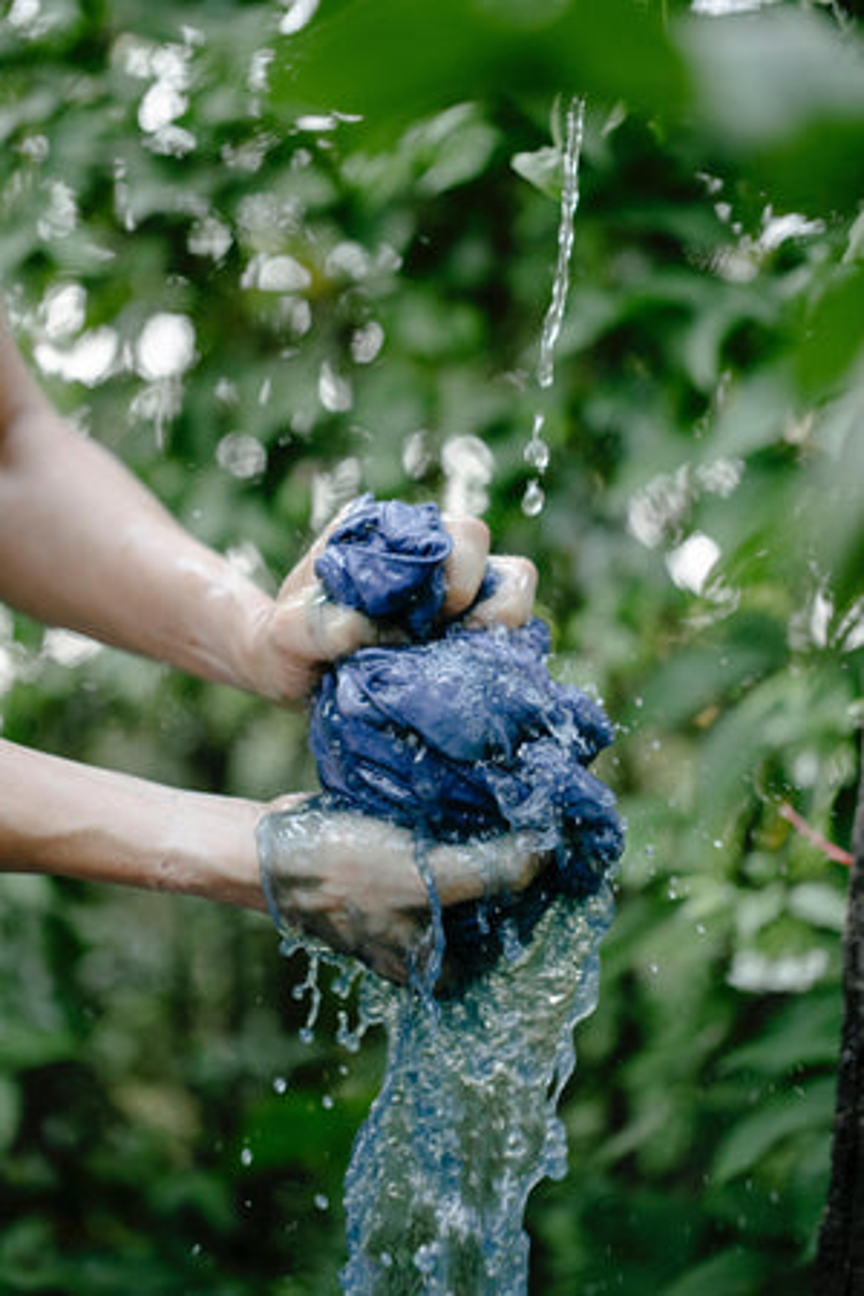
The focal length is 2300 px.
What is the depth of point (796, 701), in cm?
177.9
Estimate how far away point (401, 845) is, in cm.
130.8
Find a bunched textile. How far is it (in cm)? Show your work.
Pixel: (456, 715)
Edge pixels: (335, 531), (583, 888)
Span in pixels = √((583 − 335)² + (888 − 531)²) = 435 px
True span ≈ 25.0 cm
Distance from the camera = focal length × true span / span in pixels = 2300 × 25.0 / 435 = 132.2 cm
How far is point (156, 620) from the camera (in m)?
1.518
